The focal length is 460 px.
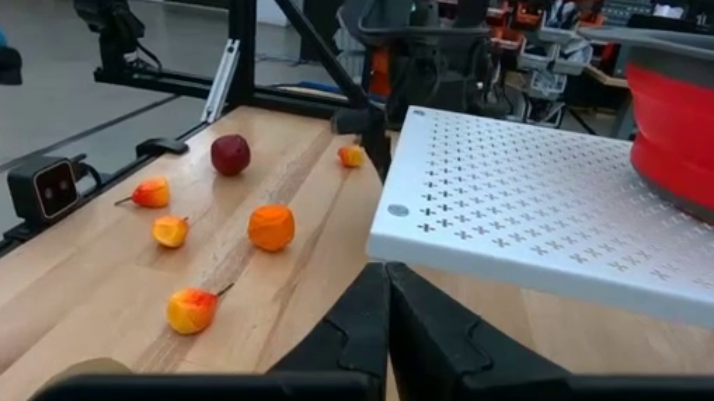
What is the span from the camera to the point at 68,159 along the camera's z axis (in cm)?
41.2

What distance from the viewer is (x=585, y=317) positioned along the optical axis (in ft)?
1.246

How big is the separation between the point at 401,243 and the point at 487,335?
118 millimetres

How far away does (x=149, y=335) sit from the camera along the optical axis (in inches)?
11.68

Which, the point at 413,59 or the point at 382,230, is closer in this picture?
the point at 382,230

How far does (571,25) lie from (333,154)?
2.101 meters

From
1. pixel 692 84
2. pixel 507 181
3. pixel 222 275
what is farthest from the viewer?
pixel 222 275

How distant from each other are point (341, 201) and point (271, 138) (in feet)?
0.694

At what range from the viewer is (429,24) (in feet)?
1.432

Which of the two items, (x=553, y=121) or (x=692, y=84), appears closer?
(x=692, y=84)

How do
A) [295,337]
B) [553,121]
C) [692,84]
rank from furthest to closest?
[553,121] → [295,337] → [692,84]

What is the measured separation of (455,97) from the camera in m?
0.427

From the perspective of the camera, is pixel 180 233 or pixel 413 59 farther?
pixel 413 59

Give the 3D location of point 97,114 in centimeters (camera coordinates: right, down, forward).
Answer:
(-173.4, -57.5, 293.3)

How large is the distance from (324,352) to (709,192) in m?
0.250

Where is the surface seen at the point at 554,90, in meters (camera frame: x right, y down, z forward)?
(0.997, -0.557, 2.324)

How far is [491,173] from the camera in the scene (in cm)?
26.6

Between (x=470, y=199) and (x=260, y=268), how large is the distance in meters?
0.215

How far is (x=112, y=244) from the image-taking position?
15.02 inches

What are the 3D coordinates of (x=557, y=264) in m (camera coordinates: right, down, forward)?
(0.080, 0.025, 0.183)

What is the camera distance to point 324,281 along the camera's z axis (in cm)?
37.7

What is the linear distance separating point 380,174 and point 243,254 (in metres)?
0.170

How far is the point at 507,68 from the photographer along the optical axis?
243.7 centimetres
